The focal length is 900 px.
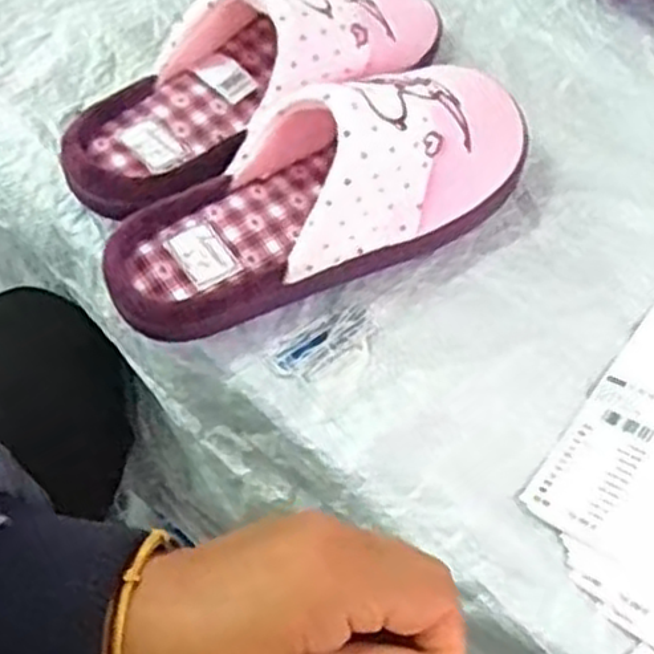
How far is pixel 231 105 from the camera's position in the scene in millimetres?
509

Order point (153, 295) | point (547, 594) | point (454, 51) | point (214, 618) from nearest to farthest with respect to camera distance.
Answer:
point (214, 618) < point (547, 594) < point (153, 295) < point (454, 51)

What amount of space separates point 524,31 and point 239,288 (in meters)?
0.282

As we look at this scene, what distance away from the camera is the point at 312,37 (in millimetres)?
478

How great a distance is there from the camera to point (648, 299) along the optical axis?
0.478m

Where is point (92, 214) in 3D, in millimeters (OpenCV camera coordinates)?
(-128, -61, 493)

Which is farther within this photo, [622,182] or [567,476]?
[622,182]

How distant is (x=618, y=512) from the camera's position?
40.6 centimetres

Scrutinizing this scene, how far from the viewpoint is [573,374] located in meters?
0.453

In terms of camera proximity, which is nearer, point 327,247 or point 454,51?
point 327,247

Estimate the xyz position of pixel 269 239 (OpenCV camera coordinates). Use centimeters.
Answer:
(-2.9, -4.5, 46.2)

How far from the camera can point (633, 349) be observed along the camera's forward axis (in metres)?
0.460

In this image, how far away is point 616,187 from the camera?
1.704 feet

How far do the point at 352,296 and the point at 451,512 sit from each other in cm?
12.8

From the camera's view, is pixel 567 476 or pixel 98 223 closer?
pixel 567 476

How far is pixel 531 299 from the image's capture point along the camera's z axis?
1.558 ft

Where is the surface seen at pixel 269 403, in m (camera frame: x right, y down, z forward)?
(-0.028, 0.038, 0.443)

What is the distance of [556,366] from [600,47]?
0.795 feet

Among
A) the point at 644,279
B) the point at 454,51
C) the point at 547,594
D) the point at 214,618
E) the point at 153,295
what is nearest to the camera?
the point at 214,618

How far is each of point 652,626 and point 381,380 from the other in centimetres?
16.6

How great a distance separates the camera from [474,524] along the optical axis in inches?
15.98

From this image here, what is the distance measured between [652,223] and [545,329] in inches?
3.91
